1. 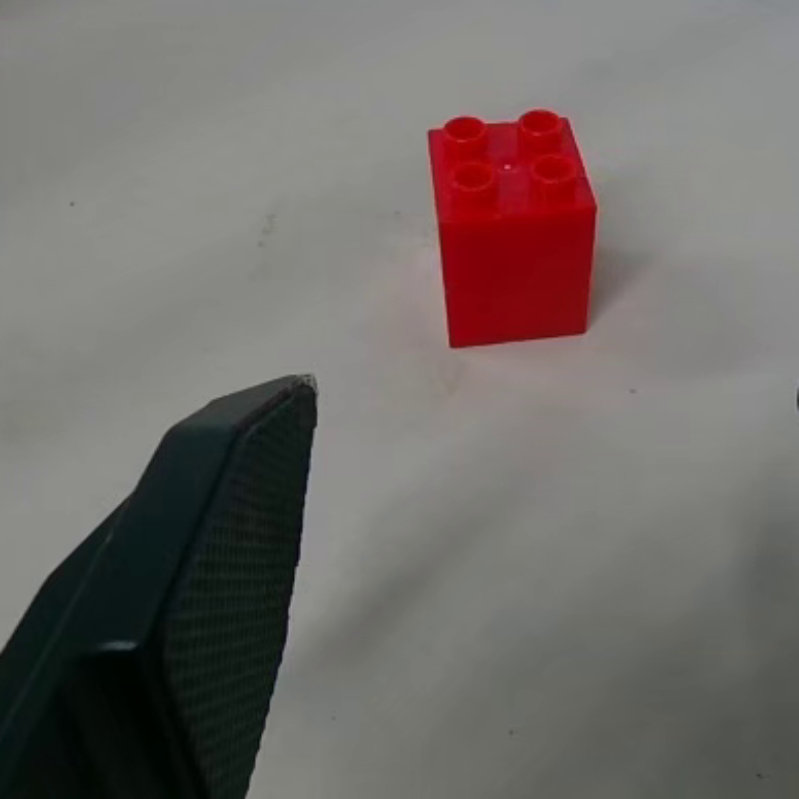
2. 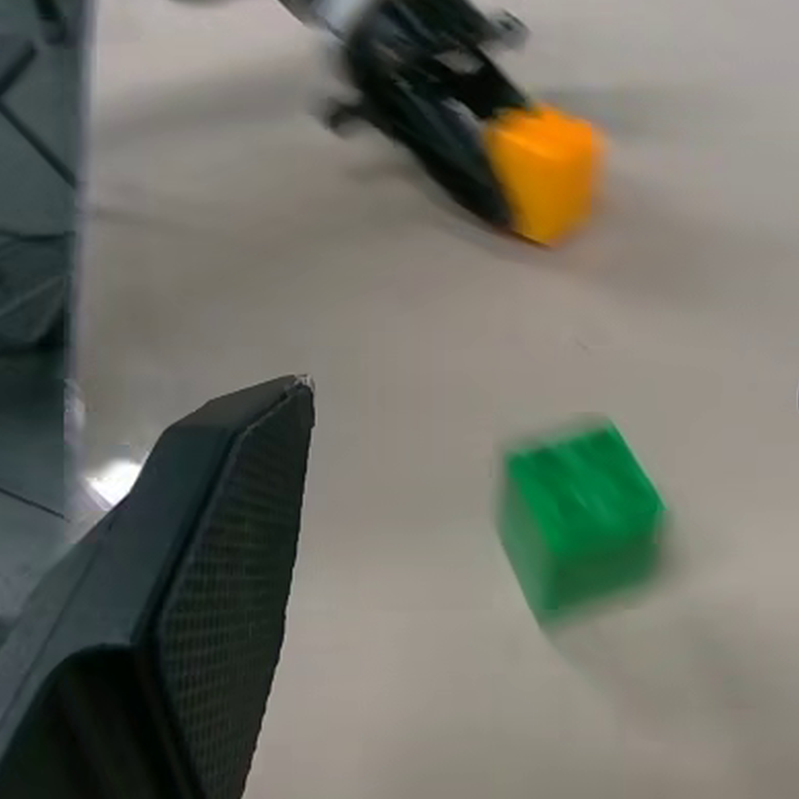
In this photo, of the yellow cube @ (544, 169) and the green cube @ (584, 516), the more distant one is the yellow cube.
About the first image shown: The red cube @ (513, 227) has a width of 30 mm.
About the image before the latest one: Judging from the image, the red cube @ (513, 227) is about 46 mm long.
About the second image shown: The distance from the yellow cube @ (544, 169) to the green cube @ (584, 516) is 154 mm.
